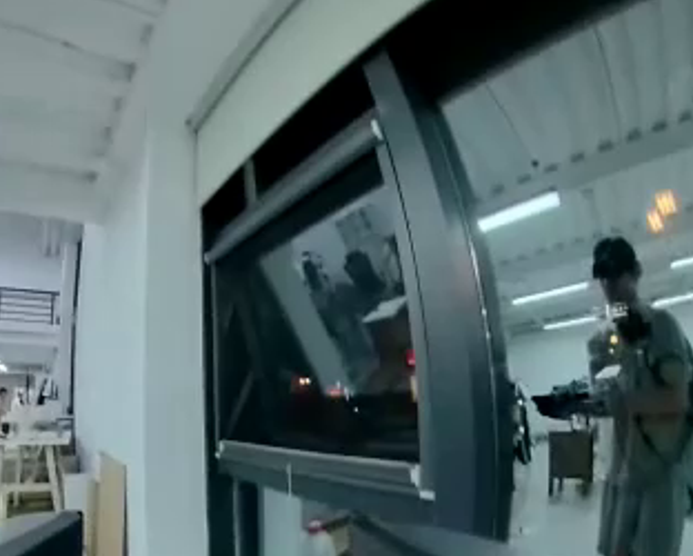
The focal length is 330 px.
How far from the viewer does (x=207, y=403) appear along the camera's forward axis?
108.4 centimetres

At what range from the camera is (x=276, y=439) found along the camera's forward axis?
0.920m

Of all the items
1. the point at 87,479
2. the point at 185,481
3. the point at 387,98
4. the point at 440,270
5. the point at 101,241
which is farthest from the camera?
the point at 101,241

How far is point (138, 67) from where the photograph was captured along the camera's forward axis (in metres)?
1.360

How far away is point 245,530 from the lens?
1.008m

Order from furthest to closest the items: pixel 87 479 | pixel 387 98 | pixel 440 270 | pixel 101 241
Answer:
pixel 101 241, pixel 87 479, pixel 387 98, pixel 440 270

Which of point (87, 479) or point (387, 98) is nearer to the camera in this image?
point (387, 98)

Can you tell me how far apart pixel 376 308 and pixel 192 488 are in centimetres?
89.0

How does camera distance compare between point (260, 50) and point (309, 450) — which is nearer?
point (309, 450)

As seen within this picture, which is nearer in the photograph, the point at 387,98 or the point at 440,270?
the point at 440,270

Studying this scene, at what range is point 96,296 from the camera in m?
1.814

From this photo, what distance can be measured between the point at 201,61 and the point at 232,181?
53.0cm

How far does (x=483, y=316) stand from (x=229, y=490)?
1.028 metres

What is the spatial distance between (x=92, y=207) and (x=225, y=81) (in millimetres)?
1437

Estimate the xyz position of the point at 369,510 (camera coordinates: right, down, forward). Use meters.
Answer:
(0.083, 0.483, 0.634)

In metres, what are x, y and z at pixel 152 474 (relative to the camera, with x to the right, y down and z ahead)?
(-0.612, 0.651, 0.844)

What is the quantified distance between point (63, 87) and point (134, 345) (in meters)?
1.437

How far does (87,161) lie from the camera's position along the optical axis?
178.1 cm

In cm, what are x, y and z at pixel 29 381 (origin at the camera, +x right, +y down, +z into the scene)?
(-614.2, 181.3, 436.8)

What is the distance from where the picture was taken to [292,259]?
1018 millimetres

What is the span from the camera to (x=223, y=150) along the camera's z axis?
1.222 metres

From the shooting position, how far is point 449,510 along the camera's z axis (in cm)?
51.6

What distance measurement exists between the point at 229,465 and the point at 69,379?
540.8 cm
